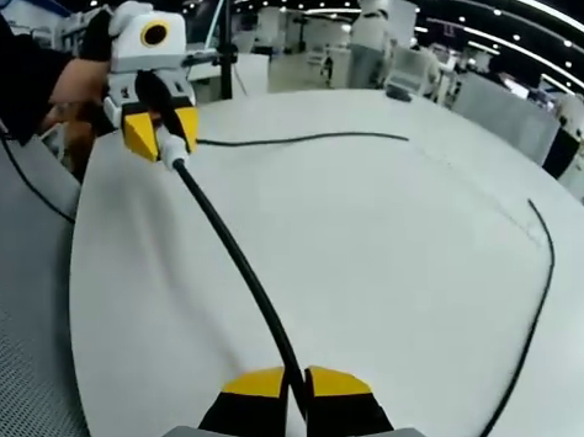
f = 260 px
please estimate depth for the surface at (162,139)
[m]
~0.180m.
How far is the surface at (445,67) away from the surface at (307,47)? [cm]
~319.1cm.
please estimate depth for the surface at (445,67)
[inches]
~100.9in.
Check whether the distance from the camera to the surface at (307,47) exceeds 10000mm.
No.
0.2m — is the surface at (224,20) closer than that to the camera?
No.
